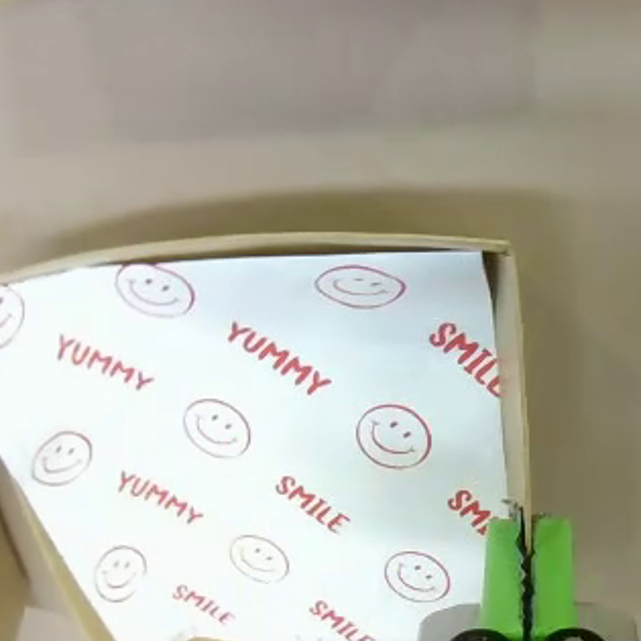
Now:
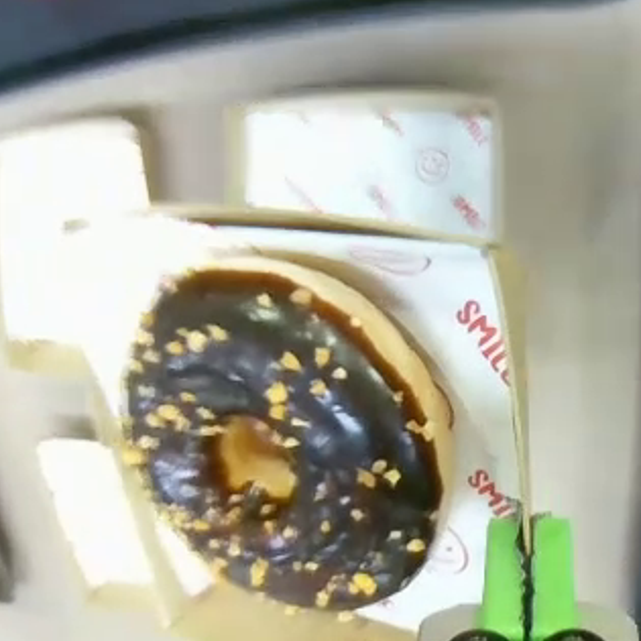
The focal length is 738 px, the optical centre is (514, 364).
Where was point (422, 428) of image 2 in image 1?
moved
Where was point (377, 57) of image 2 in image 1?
out of view
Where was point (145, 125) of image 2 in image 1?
out of view
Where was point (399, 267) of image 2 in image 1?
moved
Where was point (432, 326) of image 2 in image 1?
moved
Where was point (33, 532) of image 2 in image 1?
out of view
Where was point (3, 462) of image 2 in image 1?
out of view
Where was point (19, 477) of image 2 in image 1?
out of view
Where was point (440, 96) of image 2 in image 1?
out of view
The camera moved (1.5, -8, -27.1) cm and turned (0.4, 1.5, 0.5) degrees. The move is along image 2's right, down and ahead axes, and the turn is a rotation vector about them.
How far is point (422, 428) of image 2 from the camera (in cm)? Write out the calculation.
Match in image 1: it moved, so can't triangulate
Depth by eye ≈ 13.8 cm
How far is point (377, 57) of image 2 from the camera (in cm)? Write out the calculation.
Match in image 1: out of view, so can't triangulate
Depth by eye ≈ 33.2 cm
